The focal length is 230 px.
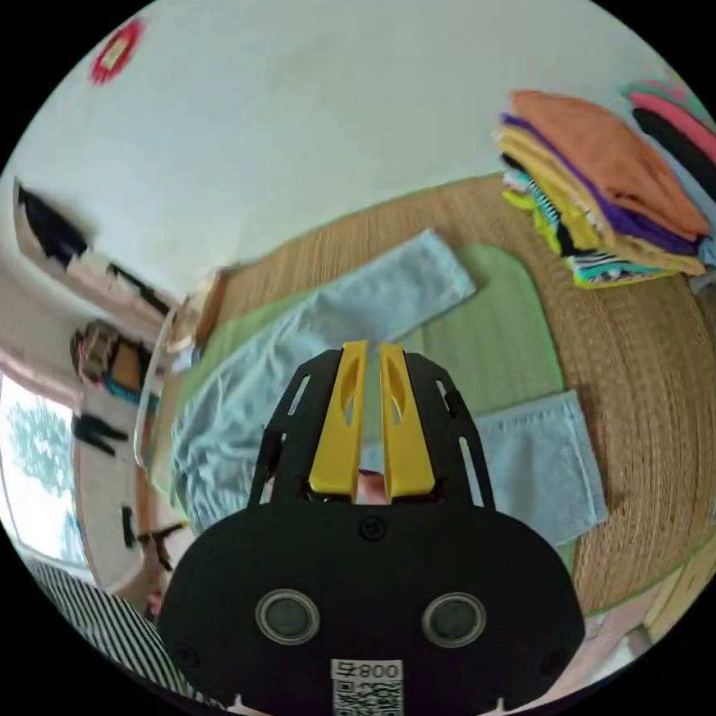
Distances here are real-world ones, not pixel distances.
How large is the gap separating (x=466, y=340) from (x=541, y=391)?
0.183 metres

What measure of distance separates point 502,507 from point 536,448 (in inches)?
4.75

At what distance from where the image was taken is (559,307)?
368mm

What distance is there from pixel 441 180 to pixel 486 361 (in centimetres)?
63.1

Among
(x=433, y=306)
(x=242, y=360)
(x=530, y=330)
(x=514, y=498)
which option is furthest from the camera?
(x=242, y=360)

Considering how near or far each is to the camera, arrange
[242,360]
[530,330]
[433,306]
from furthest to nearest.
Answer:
[242,360] > [433,306] > [530,330]

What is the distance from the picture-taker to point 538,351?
0.367 metres

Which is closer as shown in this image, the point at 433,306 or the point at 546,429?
the point at 546,429

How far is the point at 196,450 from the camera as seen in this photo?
69.4 centimetres

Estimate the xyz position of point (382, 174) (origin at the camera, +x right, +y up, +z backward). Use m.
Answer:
(0.070, 0.600, -0.610)

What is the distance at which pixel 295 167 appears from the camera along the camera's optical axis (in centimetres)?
59.0

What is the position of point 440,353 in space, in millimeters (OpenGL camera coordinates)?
(171, 9, -458)

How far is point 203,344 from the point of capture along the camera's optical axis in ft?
3.027

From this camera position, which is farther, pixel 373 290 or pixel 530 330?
pixel 373 290

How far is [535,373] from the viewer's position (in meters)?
0.357

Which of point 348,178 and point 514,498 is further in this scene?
point 348,178

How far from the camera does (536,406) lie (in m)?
0.338

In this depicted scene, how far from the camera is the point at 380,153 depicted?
53.8 centimetres

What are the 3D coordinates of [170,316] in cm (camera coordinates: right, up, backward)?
(-113.0, 23.7, -111.4)

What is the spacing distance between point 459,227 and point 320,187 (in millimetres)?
492

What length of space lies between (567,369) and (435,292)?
1.105 ft

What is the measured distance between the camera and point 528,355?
374mm

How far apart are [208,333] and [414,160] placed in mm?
1064
